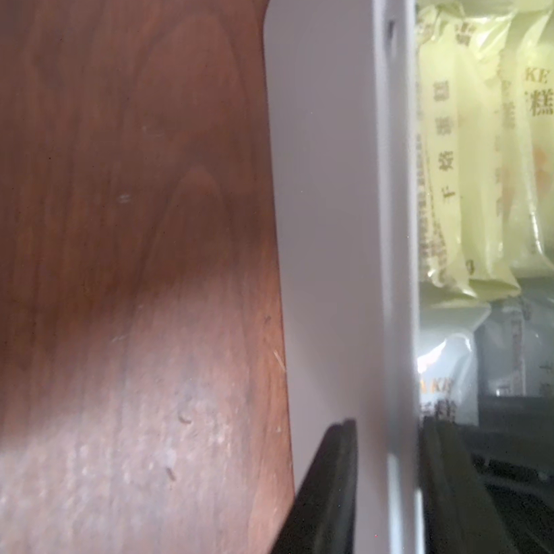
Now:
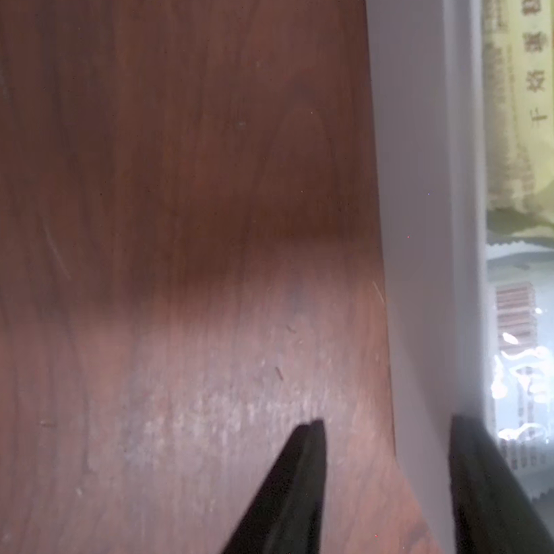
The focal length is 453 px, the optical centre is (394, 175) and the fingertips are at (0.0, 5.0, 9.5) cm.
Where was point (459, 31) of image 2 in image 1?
[395, 130]
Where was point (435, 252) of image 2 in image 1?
[368, 333]
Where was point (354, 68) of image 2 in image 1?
[253, 130]
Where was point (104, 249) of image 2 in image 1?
out of view
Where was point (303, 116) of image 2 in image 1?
[198, 183]
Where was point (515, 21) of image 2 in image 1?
[429, 108]
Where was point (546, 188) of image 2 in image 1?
[455, 258]
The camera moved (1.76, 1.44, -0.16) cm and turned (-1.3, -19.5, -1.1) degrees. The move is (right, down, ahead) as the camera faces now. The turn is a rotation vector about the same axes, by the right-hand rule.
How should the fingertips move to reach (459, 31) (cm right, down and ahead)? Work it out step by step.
Match in image 1: (395, 130)
Lens distortion: small
With the camera's turn undone = (395, 130) rotated by (1.3, 19.5, 1.1) degrees = (557, 118)
Parallax in x = 557 - 459 = 98 px
Pixels from centre = 557 - 394 = 163 px
Depth = (focal length × move right - pixels from centre × move ahead) / parallax = (453 × 1.76 - 163 × (-0.16)) / 98 = (797.28 - (-26.08)) / 98 = 823.36 / 98 = 8.4 cm
Right of the camera ≈ 1.2 cm
Down from the camera ≈ -2.5 cm
From the fingertips = (right, down, depth) - fingertips = (1.2, -2.5, 8.4) - (0.0, 5.0, 9.5) = (1.2, -7.5, -1.1) cm
Would the fingertips close on that exact spot? no
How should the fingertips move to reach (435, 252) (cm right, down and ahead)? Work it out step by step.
Match in image 1: (368, 333)
Lens distortion: small
With the camera's turn undone = (368, 333) rotated by (1.3, 19.5, 1.1) degrees = (522, 328)
Parallax in x = 522 - 435 = 87 px
Pixels from centre = 522 - 394 = 128 px
Depth = (focal length × move right - pixels from centre × move ahead) / parallax = (453 × 1.76 - 128 × (-0.16)) / 87 = (797.28 - (-20.48)) / 87 = 817.76 / 87 = 9.4 cm
Right of the camera = (x - centre x) × depth / focal length = (435 - 394) × 9.4 / 453 = 0.9 cm
Down from the camera = (y - centre y) × depth / focal length = (252 - 175) × 9.4 / 453 = 1.6 cm
From the fingertips = (right, down, depth) - fingertips = (0.9, 1.6, 9.4) - (0.0, 5.0, 9.5) = (0.9, -3.4, -0.1) cm
Would the fingertips close on that exact spot? no
